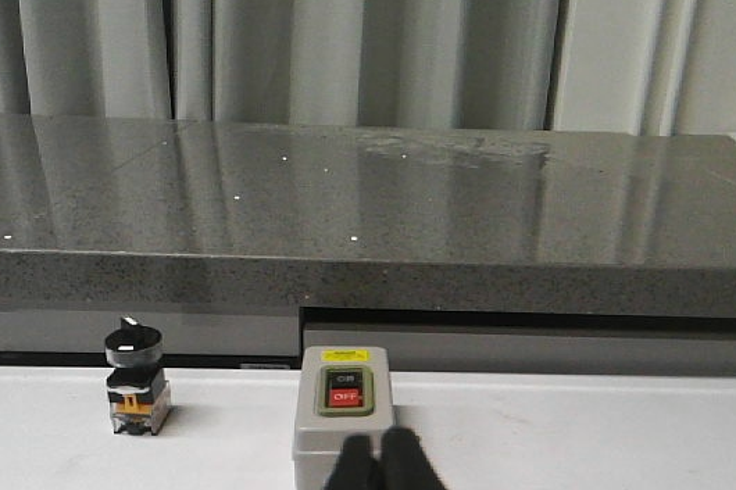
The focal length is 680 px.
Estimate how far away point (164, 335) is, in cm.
53.8
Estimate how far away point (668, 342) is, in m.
0.536
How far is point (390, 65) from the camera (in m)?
1.118
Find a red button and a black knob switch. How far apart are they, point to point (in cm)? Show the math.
Red button: pixel (345, 397), depth ≈ 40.6 cm
Black knob switch: pixel (136, 378), depth ≈ 43.6 cm
Gap in the image plane ≈ 13.4 cm
Depth gap = 43.6 − 40.6 = 3.0 cm
Total distance = √(gap in the image plane² + depth gap²) = √(13.4² + 3.0²) = 13.7 cm
